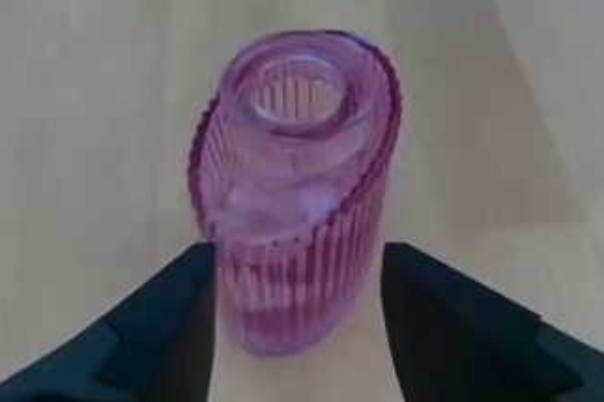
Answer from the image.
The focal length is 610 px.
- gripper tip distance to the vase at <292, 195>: 0.02 metres
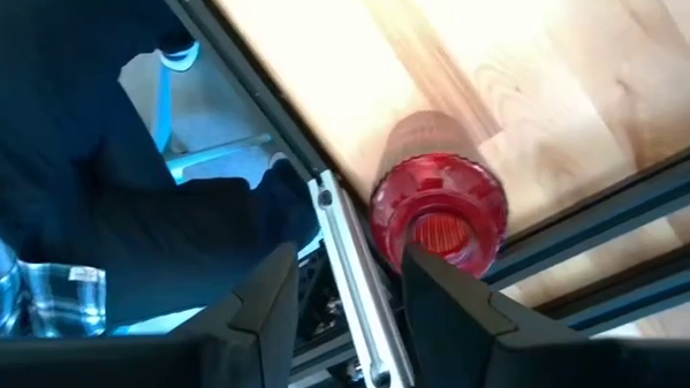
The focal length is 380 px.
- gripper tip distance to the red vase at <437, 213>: 0.04 metres
